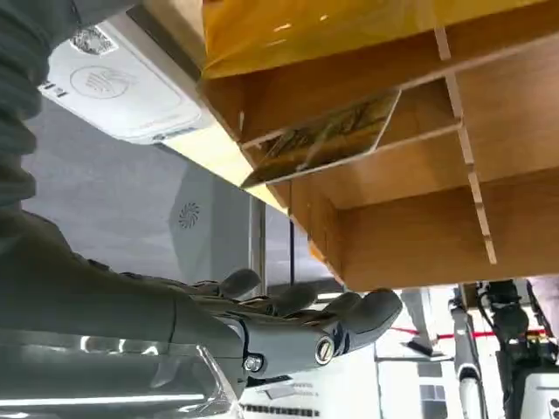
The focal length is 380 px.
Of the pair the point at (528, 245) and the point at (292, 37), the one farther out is the point at (528, 245).
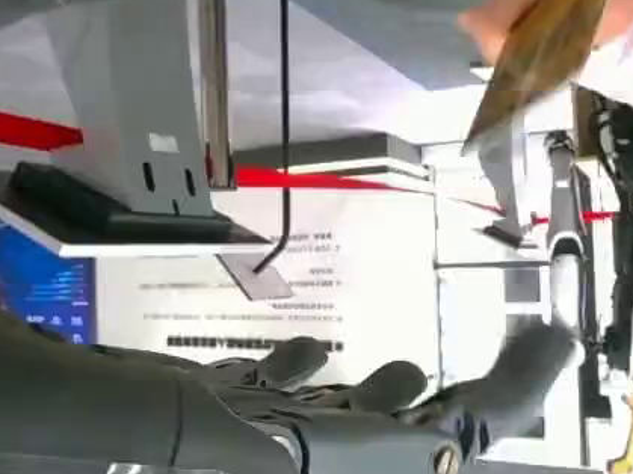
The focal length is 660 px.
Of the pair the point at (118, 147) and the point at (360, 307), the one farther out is the point at (360, 307).
